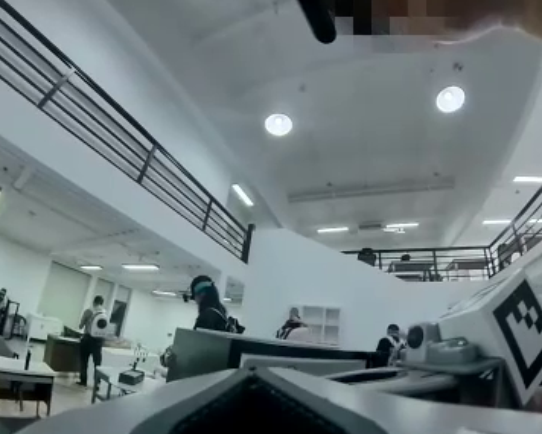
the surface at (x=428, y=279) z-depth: 18.1 feet
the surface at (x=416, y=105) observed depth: 14.6 feet
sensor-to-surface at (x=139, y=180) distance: 9.6 feet
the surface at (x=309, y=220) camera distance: 28.3 feet
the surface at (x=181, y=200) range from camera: 12.6 feet
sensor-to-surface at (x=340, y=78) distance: 14.3 feet
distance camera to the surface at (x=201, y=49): 12.5 feet
